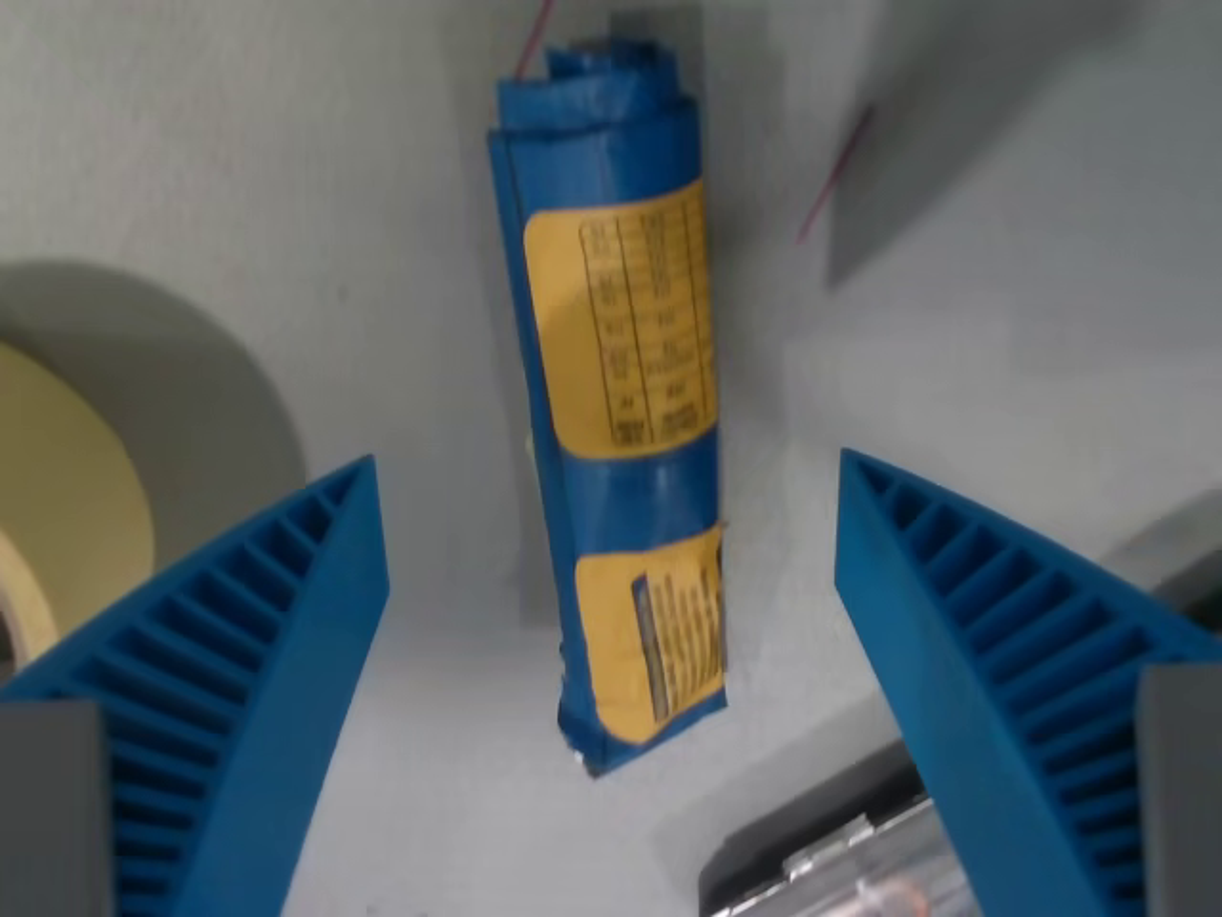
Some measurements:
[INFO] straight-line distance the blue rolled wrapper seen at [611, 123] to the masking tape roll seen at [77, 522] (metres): 0.131
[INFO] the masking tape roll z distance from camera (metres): 0.231
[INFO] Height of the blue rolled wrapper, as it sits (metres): 0.032
